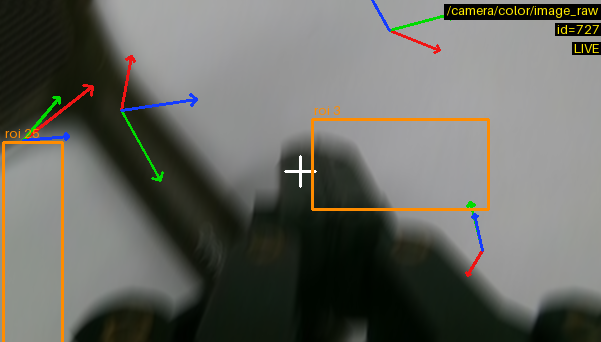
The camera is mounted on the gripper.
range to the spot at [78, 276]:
10.5 centimetres
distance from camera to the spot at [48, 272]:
10.4 centimetres
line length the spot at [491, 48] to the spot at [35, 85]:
13.5 centimetres
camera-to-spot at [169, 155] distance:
10.1 centimetres
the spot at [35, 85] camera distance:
11.6 centimetres
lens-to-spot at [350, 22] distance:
13.3 centimetres
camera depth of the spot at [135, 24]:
12.7 centimetres
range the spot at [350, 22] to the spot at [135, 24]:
6.6 centimetres
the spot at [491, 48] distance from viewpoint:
13.4 centimetres
